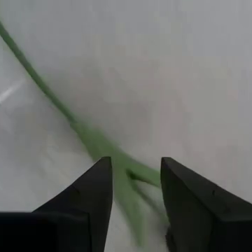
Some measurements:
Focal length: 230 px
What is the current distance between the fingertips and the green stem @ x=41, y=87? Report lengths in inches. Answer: 3in
